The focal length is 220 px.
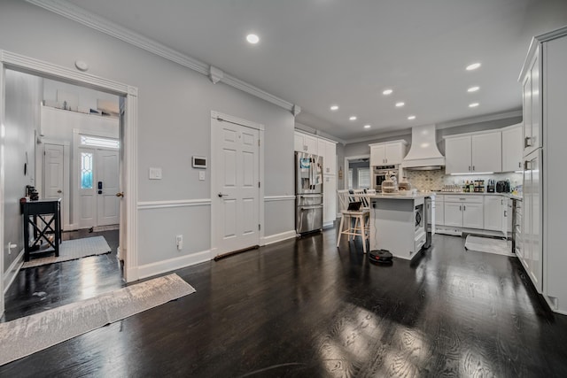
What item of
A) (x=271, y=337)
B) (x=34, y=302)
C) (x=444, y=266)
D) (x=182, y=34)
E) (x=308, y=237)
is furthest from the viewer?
(x=308, y=237)

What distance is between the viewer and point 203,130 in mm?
3160

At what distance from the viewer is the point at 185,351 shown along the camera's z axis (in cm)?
144

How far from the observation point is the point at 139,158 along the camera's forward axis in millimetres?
2562

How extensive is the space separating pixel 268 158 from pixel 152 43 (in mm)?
2314

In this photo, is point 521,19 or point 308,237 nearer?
point 521,19

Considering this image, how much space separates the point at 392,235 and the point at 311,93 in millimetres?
2815

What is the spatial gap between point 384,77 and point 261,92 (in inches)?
79.4

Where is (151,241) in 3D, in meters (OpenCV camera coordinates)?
(-1.59, 0.63, 2.66)

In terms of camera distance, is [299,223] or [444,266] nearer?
[444,266]

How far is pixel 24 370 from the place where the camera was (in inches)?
50.3

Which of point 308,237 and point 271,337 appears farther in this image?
point 308,237

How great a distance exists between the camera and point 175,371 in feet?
4.18

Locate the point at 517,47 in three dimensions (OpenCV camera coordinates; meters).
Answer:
(2.87, -1.74, 2.71)

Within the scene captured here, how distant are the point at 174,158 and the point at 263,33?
6.03 ft

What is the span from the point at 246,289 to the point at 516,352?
6.76 ft

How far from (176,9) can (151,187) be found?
6.17ft

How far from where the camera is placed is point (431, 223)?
4.93 metres

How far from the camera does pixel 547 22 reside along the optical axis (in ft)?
7.58

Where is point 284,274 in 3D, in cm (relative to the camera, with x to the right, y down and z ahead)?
(2, 104, 268)

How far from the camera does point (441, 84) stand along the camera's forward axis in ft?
12.1

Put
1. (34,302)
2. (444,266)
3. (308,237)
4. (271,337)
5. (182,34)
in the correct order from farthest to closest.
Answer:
(308,237) > (444,266) > (182,34) > (34,302) > (271,337)

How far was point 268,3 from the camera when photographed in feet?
6.82
